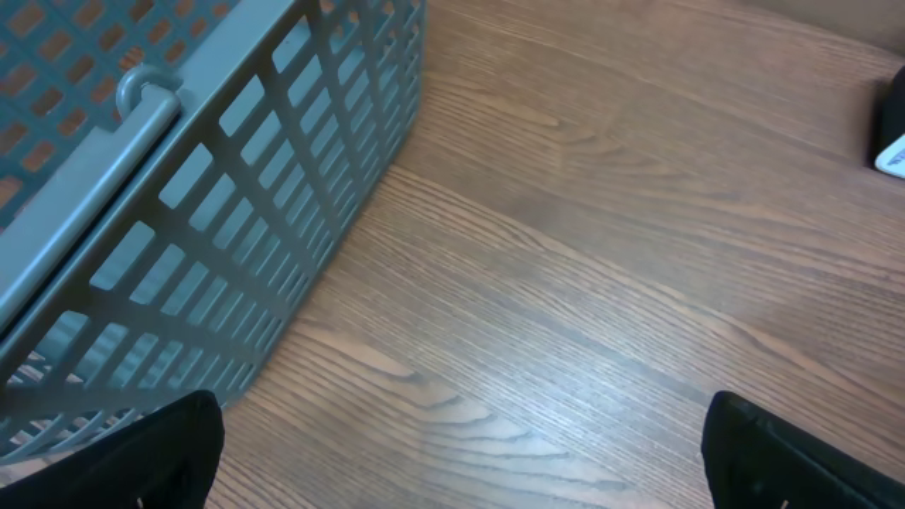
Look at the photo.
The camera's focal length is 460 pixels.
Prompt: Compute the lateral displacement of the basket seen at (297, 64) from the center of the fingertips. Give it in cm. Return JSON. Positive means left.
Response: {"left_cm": 6.9}

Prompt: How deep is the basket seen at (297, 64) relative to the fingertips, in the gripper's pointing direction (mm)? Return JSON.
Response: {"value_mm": 148}

